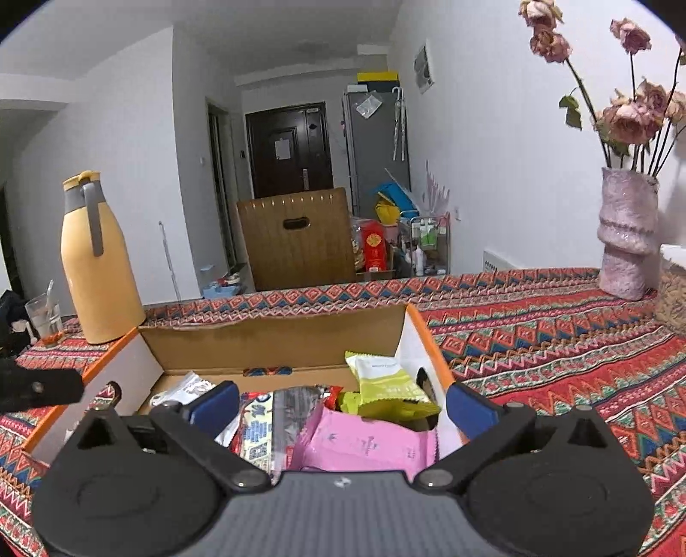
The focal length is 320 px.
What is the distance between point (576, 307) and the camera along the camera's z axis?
0.420 meters

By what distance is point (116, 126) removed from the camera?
78.04 inches

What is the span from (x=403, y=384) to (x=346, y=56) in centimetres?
458.4

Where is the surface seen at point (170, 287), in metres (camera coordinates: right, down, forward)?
(-1.597, -0.199, 2.633)

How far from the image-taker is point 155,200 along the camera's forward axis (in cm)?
231.1

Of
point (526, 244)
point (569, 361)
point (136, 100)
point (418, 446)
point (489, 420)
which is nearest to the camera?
point (489, 420)

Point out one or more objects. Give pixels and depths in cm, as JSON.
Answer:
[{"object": "cardboard box", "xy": [274, 338], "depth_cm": 33.7}]

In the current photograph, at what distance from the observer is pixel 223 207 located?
11.152ft

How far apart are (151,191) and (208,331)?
2.685 m

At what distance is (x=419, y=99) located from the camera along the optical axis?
1992 millimetres

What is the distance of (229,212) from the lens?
11.759 ft

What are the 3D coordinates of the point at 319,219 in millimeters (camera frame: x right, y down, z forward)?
(-88, -317, 1093)

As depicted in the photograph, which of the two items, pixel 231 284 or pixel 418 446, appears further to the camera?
pixel 231 284

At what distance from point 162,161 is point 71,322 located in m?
2.234

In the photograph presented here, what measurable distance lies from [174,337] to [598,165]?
3.201 ft

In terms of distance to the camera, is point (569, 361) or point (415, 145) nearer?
point (569, 361)

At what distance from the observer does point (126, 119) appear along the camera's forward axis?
1974 mm

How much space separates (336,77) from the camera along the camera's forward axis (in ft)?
12.245
